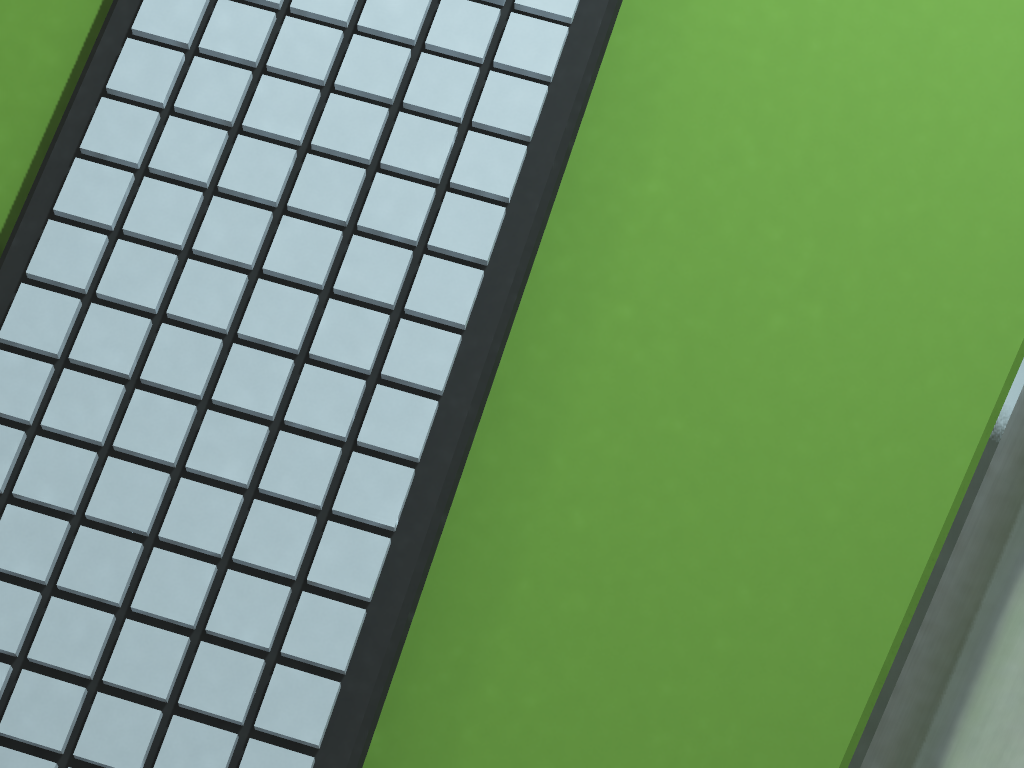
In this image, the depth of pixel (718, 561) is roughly 61.6 cm.
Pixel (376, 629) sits 59.3 cm from the camera.
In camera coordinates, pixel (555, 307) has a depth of 64.4 cm.
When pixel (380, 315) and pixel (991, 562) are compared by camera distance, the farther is pixel (991, 562).
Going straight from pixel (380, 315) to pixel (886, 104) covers 15.4 cm.
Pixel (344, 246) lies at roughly 63.5 cm from the camera.
